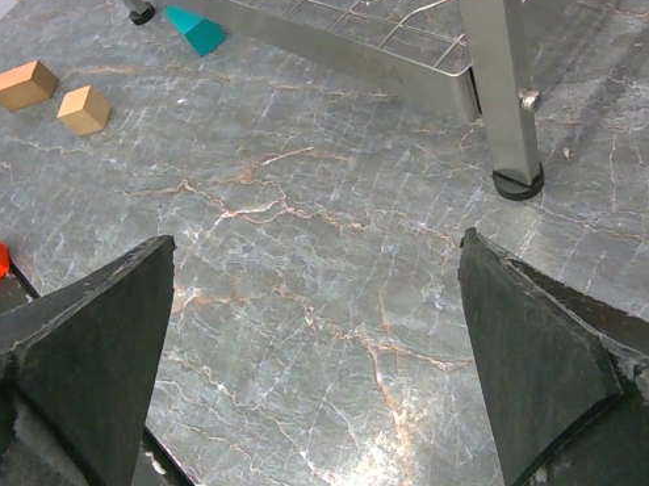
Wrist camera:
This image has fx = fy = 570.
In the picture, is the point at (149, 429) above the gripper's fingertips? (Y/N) N
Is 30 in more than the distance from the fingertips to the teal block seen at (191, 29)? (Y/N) Y
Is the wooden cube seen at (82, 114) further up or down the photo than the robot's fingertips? up
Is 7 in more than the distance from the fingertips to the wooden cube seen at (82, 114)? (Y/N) N
